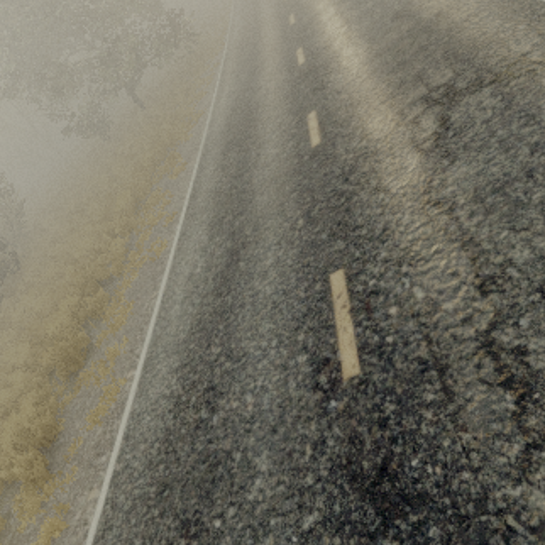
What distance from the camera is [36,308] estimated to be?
14.8 metres

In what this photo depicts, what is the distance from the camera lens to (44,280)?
17.1 metres

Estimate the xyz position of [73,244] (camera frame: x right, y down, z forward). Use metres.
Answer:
(-6.46, -0.89, 16.79)

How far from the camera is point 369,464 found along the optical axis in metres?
4.48

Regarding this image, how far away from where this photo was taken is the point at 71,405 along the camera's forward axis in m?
9.53

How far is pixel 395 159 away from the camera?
716 cm

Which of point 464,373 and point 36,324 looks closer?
point 464,373

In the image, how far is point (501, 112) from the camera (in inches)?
252

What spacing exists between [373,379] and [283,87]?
953cm

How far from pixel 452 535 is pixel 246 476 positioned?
195 cm

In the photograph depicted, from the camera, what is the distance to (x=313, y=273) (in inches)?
262

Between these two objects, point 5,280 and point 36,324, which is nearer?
point 36,324

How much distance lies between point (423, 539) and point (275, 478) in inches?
56.4

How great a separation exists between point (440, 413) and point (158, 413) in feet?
12.5

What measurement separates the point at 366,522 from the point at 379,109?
238 inches

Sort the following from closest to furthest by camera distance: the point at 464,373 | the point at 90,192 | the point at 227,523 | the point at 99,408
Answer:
the point at 464,373 < the point at 227,523 < the point at 99,408 < the point at 90,192

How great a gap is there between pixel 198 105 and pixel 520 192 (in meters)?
16.8

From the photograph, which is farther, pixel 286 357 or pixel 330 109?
pixel 330 109

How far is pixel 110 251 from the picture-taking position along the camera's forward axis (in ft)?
48.0

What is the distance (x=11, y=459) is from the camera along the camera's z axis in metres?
8.59

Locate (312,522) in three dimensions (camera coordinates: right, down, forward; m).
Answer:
(0.23, 1.81, 4.48)

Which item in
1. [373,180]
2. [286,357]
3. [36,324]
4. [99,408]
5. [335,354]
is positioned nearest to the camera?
[335,354]

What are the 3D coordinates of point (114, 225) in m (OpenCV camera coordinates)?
(-4.59, -1.34, 15.10)
